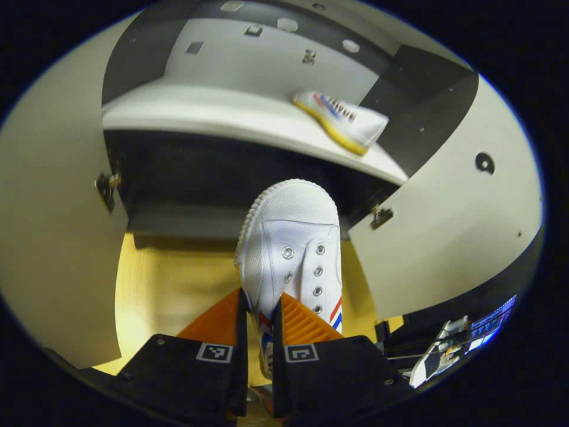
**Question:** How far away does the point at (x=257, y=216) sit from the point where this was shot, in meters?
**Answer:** 0.128

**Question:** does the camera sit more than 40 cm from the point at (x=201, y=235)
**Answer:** No

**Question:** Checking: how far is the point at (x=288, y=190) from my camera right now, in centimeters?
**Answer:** 13.6

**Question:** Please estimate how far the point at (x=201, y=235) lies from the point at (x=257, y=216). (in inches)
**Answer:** 7.5

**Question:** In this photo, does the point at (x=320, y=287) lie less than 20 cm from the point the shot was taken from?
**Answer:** Yes

